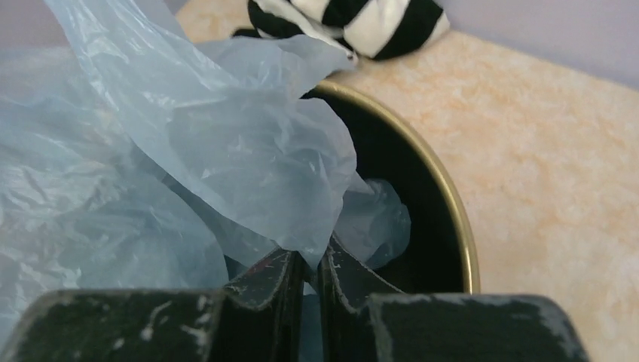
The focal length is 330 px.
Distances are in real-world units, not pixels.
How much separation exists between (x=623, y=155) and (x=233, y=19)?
0.632 metres

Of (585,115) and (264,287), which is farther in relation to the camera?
(585,115)

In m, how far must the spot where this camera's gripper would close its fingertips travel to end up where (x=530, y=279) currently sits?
0.330

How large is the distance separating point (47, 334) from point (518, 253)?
0.430 m

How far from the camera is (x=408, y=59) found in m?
0.497

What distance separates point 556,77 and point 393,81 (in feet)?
0.717

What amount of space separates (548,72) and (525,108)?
0.069 m

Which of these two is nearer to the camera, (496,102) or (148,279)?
(148,279)

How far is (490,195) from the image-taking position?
0.401 metres

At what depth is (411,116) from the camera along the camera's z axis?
18.14 inches

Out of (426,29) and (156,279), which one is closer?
(156,279)

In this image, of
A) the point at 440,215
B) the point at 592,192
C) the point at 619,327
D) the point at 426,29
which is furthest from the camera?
the point at 426,29

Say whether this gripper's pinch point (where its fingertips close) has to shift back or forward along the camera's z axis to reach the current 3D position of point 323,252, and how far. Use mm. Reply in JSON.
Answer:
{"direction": "back", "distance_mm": 31}

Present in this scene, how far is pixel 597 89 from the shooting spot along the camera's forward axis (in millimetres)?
424

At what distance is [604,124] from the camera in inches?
15.97

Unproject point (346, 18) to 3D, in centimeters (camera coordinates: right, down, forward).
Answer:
(3.7, -23.0, 45.3)

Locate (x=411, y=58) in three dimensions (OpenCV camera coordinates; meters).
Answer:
(0.141, -0.191, 0.496)

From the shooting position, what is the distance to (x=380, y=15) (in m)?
0.447

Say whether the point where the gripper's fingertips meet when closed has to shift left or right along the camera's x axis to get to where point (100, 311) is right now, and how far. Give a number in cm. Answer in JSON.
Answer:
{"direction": "left", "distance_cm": 1.8}

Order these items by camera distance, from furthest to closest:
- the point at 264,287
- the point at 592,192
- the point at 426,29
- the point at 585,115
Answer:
the point at 426,29
the point at 585,115
the point at 592,192
the point at 264,287

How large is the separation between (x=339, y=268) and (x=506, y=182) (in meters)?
0.386

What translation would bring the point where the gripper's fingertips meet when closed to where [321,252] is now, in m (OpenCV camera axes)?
(0.005, 0.005, -0.030)

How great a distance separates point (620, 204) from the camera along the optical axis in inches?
14.55

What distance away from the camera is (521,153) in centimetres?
41.3

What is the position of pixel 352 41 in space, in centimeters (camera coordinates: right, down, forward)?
(4.7, -20.6, 47.0)

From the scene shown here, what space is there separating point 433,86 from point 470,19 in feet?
0.381

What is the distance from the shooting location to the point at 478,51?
18.85 inches
